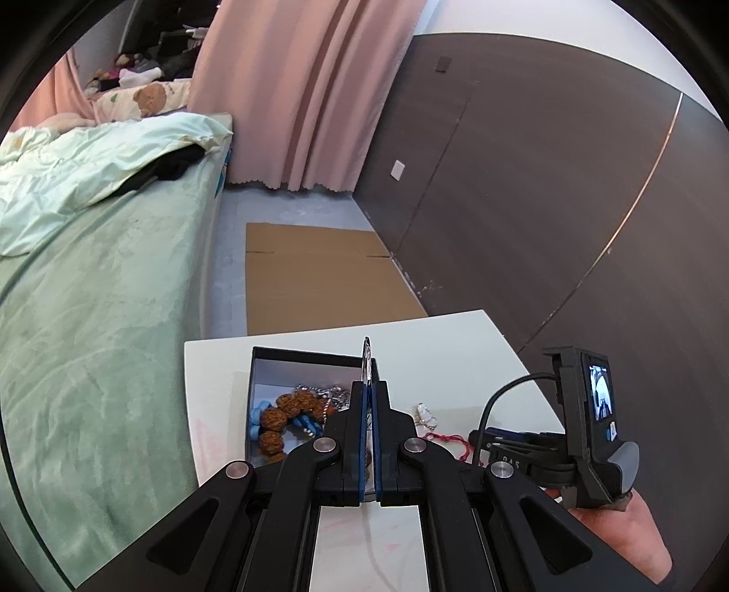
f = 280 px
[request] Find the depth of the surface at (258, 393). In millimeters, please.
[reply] 231 mm.
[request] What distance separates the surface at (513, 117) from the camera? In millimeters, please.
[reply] 631 mm.
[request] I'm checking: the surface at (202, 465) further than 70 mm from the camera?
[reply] Yes.
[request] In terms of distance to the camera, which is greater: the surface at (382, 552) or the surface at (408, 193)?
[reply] The surface at (408, 193).
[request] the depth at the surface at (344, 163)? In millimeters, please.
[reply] 1410 mm.
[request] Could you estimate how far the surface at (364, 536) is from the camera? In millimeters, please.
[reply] 174 mm.
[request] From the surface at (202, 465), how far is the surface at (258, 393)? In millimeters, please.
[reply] 84 mm.
